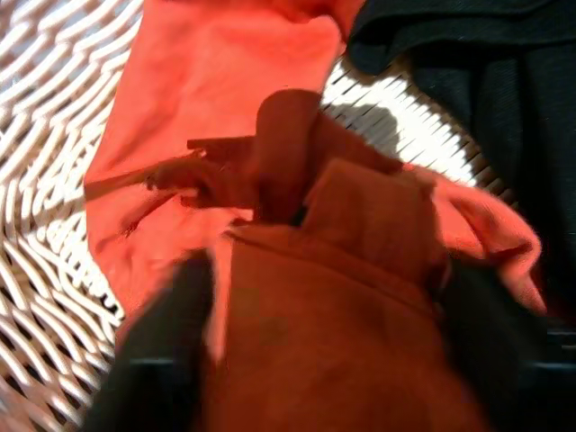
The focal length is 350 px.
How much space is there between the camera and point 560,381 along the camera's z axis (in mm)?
70

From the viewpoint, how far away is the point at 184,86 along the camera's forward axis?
215mm

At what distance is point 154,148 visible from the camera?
0.207 metres

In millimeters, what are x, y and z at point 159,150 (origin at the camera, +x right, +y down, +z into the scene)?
(-74, -40, 207)

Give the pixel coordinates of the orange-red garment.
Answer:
(226, 118)

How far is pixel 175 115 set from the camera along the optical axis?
212mm

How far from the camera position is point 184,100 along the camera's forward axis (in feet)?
0.703

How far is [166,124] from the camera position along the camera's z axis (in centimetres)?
21.1

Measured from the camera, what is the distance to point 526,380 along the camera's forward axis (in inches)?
2.85

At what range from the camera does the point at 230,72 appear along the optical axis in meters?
0.212
